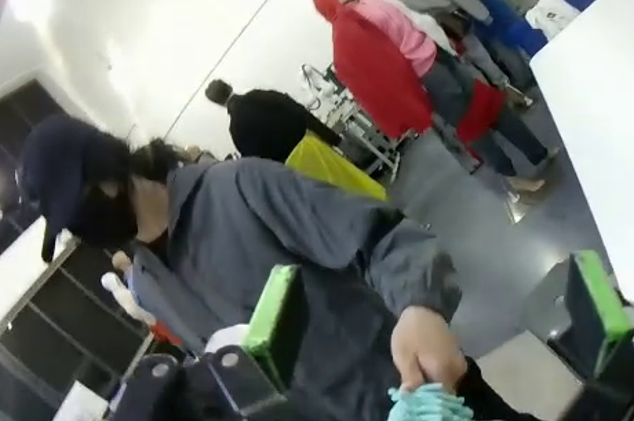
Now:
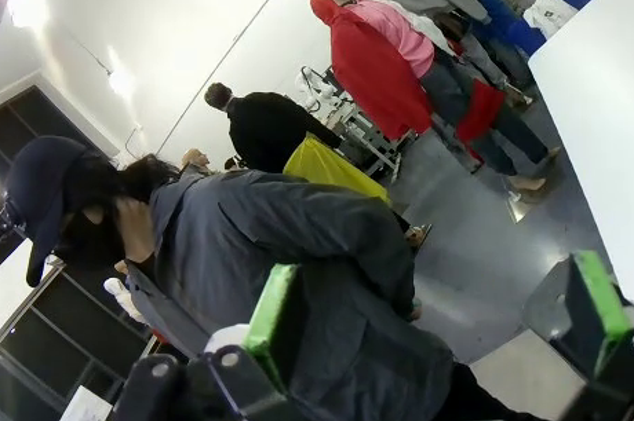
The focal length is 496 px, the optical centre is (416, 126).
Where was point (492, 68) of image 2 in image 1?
[493, 68]
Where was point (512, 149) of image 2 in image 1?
[511, 149]
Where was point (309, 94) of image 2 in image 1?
[309, 92]
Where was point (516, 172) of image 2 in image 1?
[515, 173]
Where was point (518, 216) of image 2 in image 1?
[517, 217]
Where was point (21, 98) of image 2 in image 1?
[21, 92]
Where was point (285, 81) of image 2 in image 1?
[286, 79]
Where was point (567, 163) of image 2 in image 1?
[567, 163]
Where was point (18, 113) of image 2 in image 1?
[18, 107]
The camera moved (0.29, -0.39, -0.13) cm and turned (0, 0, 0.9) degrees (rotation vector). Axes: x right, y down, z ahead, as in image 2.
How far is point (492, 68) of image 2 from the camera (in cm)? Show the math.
Same point in image 1: (493, 68)
Lens distortion: small
Corrected for the turn = (493, 68) rotated by (0, 0, -0.9) degrees = (492, 67)
Disparity in y = 67 - 68 = -1 px, too small to triangulate
Depth by eye ~ 323.2 cm
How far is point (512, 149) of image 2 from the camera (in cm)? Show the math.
Same point in image 1: (511, 149)
Lens distortion: small
Corrected for the turn = (511, 149) rotated by (0, 0, -0.9) degrees = (511, 148)
Disparity in x = 511 - 512 = -1 px, too small to triangulate
Depth by eye ~ 256.4 cm
